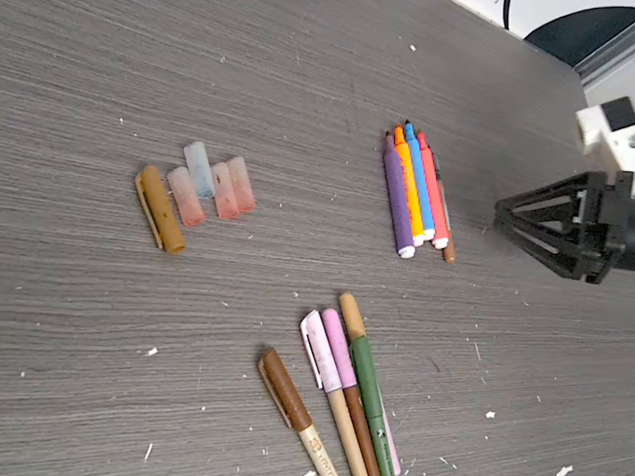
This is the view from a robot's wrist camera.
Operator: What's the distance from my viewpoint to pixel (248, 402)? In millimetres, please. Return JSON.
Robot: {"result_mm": 359}
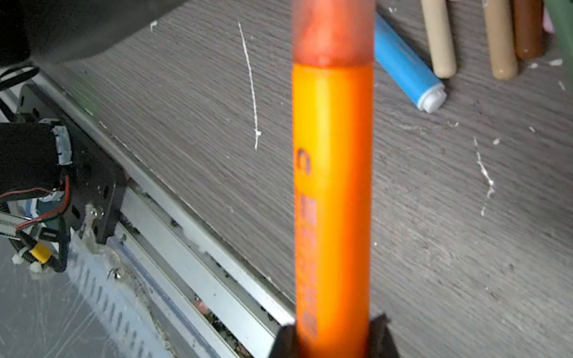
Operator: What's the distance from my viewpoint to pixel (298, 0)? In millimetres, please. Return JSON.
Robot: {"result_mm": 66}
